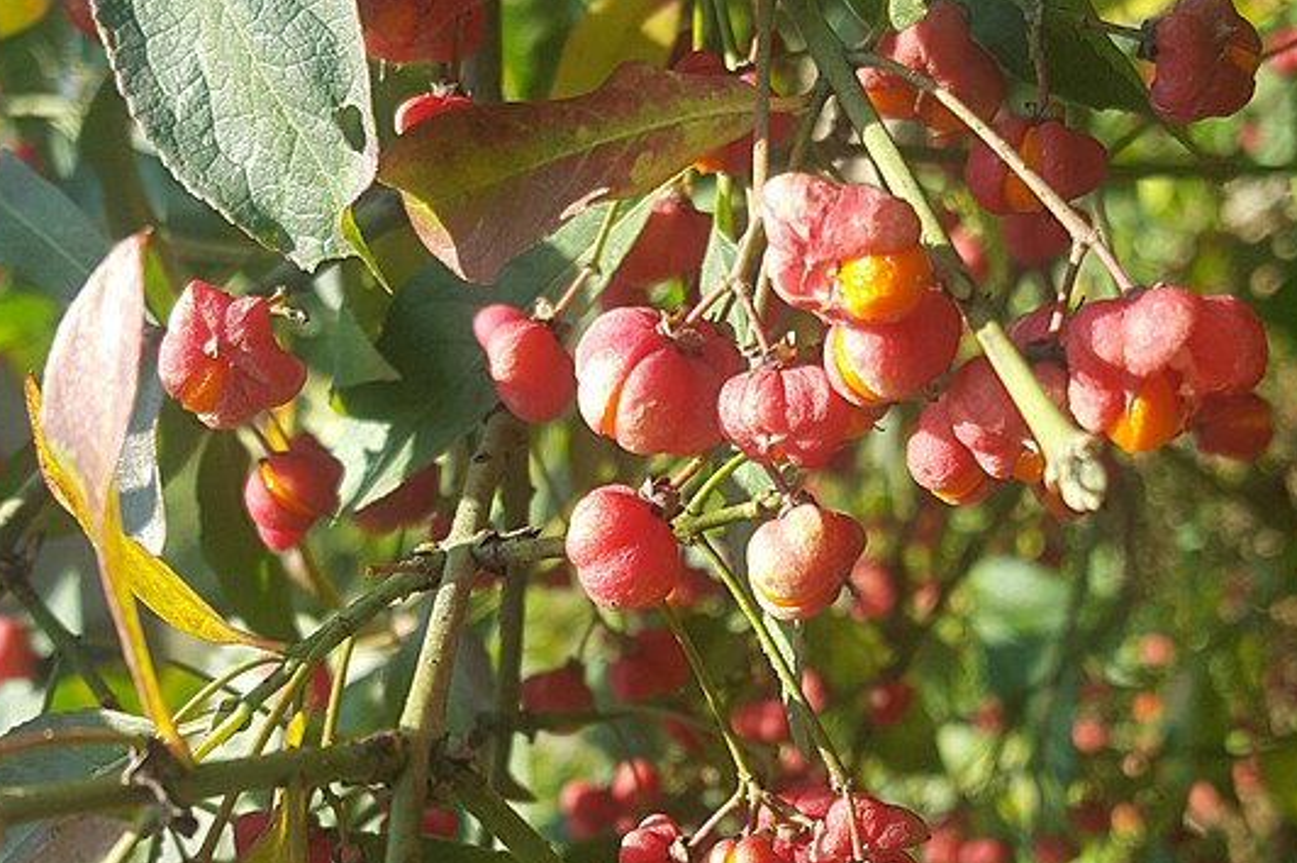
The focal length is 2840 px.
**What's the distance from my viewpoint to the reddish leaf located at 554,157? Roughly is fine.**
25 cm

